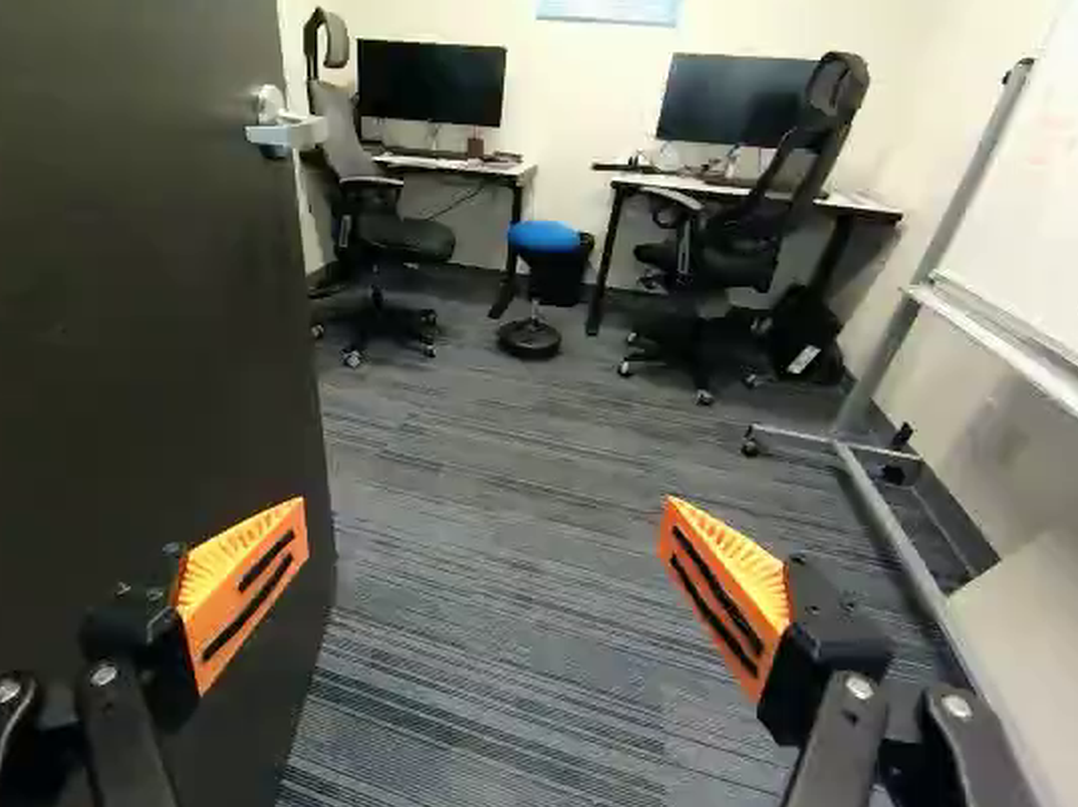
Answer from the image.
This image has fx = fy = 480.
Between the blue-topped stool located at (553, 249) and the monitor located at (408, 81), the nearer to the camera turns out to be the blue-topped stool.
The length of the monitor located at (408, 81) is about 0.8 metres.
